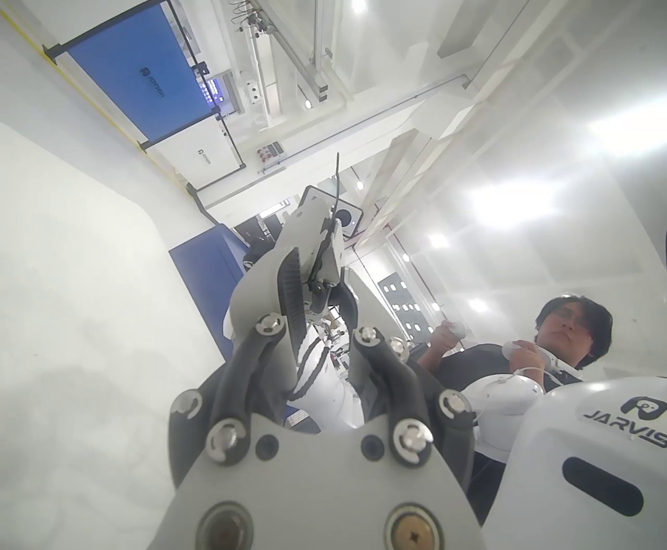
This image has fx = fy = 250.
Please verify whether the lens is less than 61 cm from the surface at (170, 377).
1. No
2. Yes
2.
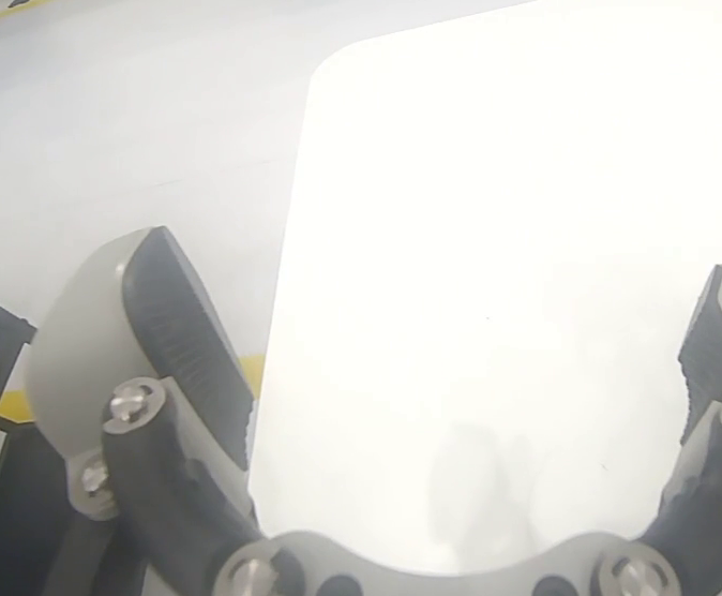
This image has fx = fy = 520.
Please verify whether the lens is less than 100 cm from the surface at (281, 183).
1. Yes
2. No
2.
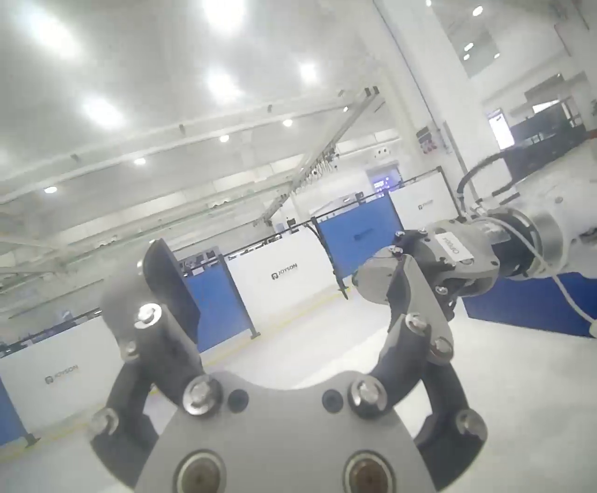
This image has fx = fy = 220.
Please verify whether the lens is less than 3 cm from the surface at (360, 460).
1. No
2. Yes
1.
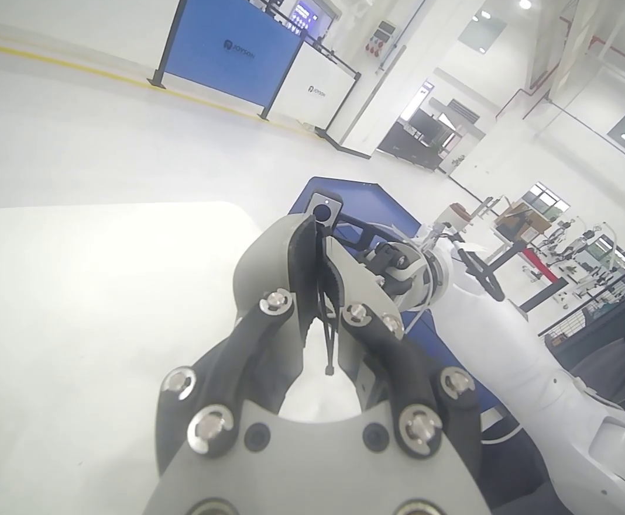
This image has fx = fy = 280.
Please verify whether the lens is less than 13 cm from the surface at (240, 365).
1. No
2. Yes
2.
